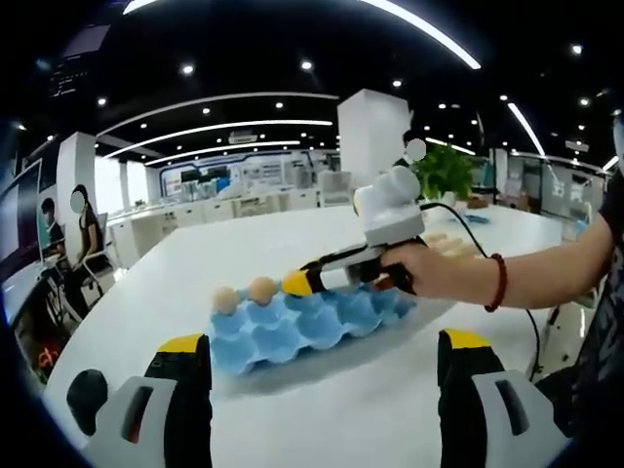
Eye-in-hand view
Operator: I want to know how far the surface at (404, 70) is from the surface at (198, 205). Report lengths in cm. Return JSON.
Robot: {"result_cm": 376.0}
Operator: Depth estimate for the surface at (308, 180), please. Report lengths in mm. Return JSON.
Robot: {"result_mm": 3537}
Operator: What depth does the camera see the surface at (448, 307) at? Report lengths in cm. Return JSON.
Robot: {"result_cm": 25.1}
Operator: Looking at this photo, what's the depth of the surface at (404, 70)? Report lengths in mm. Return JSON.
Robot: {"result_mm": 2364}
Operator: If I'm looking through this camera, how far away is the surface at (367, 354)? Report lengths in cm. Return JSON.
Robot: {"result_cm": 19.5}
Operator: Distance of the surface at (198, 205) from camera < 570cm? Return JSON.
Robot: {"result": true}
